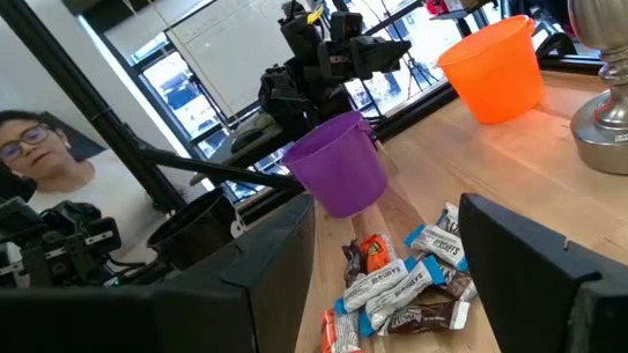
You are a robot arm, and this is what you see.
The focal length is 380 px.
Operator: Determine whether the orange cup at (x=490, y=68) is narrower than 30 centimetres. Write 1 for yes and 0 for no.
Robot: 1
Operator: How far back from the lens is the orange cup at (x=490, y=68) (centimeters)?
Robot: 52.8 centimetres
